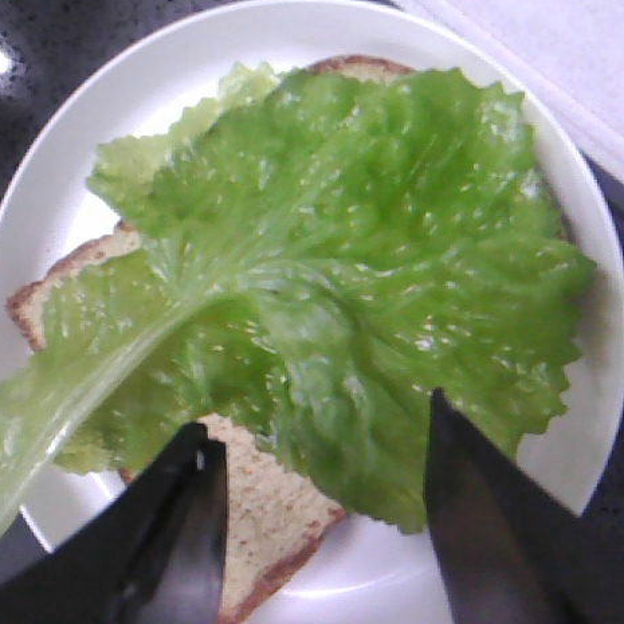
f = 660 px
(1) In 3D, how far are the fingertips from the thick bread at [279, 520]? (Unit: cm)
Solution: ~6.9 centimetres.
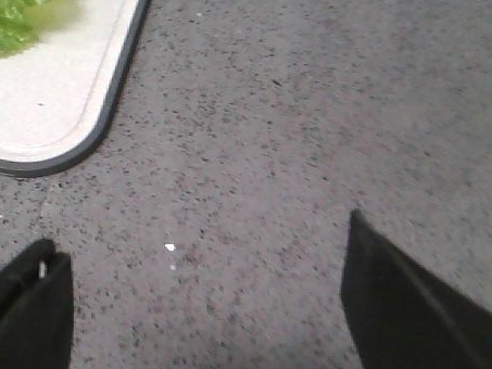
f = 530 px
(2) In 3D, how far are the fingertips from the white cutting board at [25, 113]? (Unit: cm)
Solution: ~23.4 centimetres.
